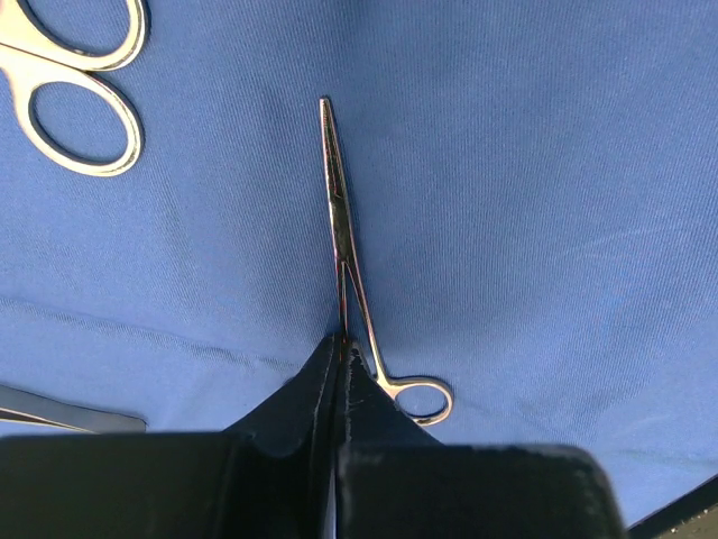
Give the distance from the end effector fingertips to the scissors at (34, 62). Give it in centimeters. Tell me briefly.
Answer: Measured at the fingertips, my distance to the scissors at (34, 62) is 11.0 cm.
